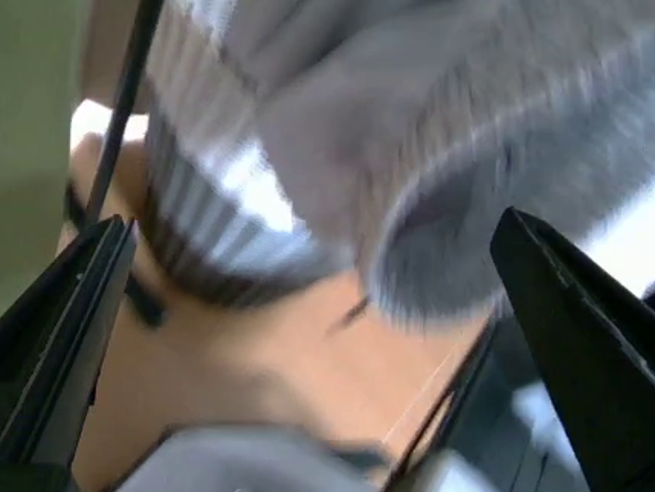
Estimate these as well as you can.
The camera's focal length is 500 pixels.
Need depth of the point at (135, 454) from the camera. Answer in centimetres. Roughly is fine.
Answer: 68 cm
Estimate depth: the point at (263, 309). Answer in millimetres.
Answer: 859 mm
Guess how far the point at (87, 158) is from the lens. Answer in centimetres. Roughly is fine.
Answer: 79 cm
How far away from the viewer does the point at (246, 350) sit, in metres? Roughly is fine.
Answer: 0.82 m
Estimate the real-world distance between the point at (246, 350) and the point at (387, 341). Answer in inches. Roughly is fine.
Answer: 11 in
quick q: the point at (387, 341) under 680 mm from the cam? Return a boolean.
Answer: false
